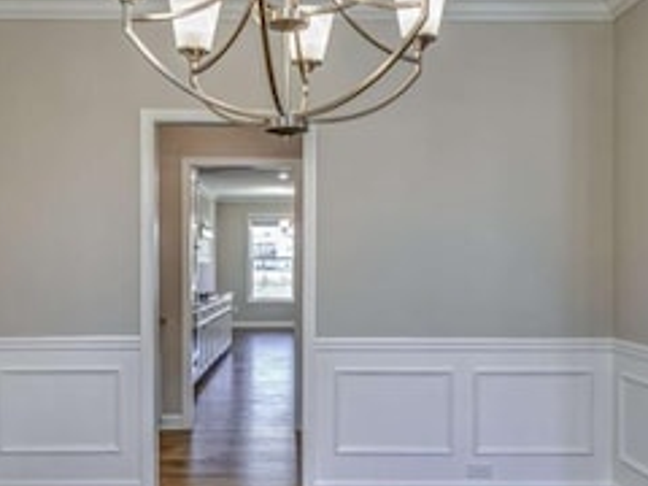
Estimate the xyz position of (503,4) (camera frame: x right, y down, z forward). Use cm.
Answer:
(92, -124, 385)

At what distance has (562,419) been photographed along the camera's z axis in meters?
3.92

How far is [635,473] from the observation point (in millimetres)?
3640

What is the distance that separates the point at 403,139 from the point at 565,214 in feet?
3.12

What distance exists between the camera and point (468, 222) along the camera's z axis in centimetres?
392

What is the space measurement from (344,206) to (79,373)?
1683 mm

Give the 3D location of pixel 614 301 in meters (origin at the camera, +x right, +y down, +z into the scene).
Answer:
(1.53, 0.31, 3.92)

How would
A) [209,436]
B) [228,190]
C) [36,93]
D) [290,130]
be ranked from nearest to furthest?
[290,130] < [36,93] < [209,436] < [228,190]

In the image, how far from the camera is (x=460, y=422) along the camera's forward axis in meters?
3.90

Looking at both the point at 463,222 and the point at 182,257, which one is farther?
the point at 182,257

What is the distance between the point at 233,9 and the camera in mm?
3789

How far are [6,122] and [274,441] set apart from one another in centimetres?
284

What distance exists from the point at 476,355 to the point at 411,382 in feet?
1.23

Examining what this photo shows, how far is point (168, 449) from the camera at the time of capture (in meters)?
4.97

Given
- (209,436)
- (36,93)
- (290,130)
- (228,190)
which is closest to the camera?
(290,130)

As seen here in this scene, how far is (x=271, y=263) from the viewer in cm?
1424

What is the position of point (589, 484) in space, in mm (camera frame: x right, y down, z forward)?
(1406, 1290, 3895)

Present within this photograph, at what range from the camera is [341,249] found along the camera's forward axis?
390 cm

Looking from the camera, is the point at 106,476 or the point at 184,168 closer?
the point at 106,476

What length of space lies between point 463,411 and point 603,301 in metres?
0.95

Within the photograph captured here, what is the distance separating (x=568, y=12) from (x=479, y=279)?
147cm

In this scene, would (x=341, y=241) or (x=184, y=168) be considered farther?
(x=184, y=168)

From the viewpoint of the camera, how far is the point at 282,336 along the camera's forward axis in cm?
1309
